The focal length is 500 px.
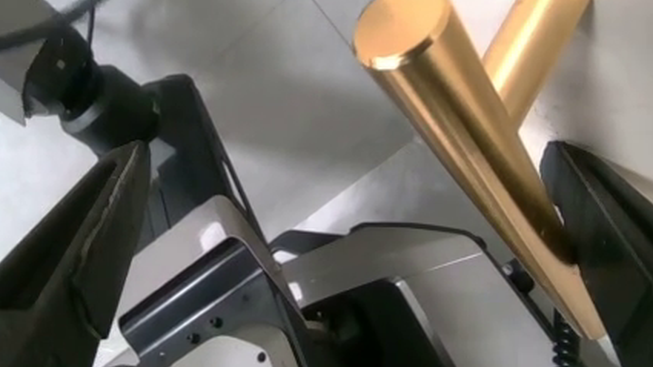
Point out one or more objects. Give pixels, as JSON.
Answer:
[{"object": "handle", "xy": [466, 143]}]

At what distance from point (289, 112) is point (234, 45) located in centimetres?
14.9

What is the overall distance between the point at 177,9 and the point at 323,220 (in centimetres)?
48.1

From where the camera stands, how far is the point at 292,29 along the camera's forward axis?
26.21 inches

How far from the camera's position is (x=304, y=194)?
36.23 inches

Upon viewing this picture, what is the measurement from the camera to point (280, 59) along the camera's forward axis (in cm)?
69.5

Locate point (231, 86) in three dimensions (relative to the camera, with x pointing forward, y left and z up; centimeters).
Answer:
(70.5, 13.4, 13.7)

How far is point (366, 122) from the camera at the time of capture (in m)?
0.83

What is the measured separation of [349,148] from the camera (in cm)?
86.7

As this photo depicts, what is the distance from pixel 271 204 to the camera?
3.004ft

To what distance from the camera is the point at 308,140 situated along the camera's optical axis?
2.705 feet

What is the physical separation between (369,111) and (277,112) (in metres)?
0.15

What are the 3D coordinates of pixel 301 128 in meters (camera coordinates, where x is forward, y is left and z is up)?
(0.800, 0.039, 0.088)

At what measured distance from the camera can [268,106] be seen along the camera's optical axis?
749mm
